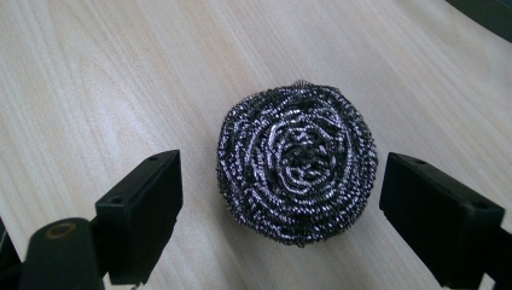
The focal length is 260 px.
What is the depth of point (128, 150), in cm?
12.7
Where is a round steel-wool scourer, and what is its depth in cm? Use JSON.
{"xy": [297, 155], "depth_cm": 8.5}
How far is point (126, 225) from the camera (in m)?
0.061
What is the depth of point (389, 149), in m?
0.124
